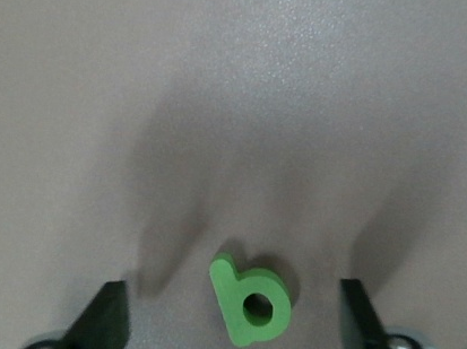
distance from camera to the small green foam letter? No need to be exact. Reply in plain English.
Answer: Close to 15 centimetres.
